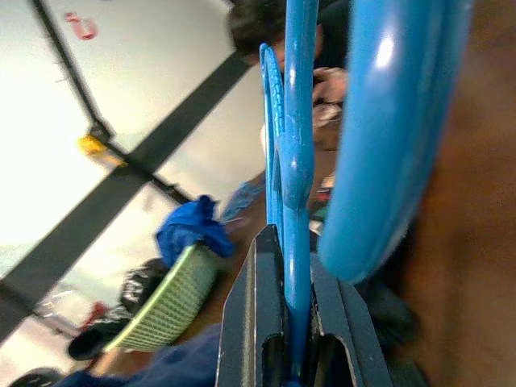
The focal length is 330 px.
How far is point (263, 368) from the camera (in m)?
0.062
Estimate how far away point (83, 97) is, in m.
0.891
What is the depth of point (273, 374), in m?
0.066
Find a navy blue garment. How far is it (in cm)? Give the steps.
Pixel: (190, 225)
Edges: (160, 250), (219, 224)
Size in the image = √((219 − 160)² + (250 − 224)²) = 64 px
Actual size ≈ 13.2 cm
Depth = focal length × actual size ÷ size in the image = 330 × 13.2 ÷ 64 = 68.1 cm
